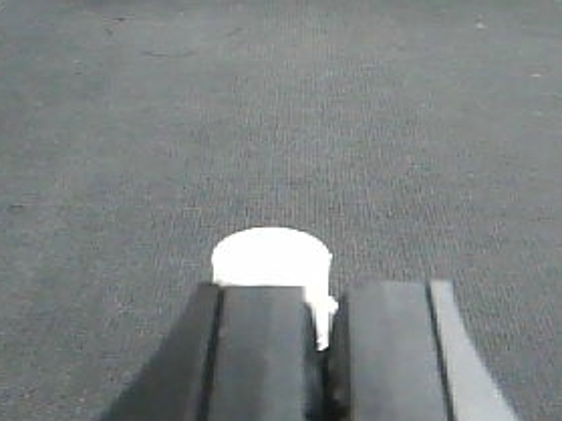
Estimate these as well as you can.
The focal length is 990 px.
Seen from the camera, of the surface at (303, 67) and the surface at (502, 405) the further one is the surface at (303, 67).
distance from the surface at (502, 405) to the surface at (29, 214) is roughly 41.6 cm
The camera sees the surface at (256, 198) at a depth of 50.6 cm.
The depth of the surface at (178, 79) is 65.2 cm.
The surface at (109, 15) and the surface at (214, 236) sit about 36.3 cm from each other.
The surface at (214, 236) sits 47.1 cm from the camera.
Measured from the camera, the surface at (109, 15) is 77.6 cm away.
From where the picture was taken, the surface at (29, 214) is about 48.3 cm away.
